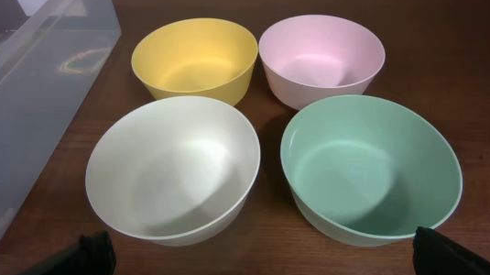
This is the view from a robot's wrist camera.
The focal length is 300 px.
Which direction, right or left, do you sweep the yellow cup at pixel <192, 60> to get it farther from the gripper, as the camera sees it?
Left
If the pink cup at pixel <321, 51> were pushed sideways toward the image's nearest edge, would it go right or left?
Right
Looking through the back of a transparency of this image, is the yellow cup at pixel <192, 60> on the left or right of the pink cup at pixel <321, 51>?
Right
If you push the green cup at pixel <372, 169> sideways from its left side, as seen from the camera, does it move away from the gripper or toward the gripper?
Away from the gripper
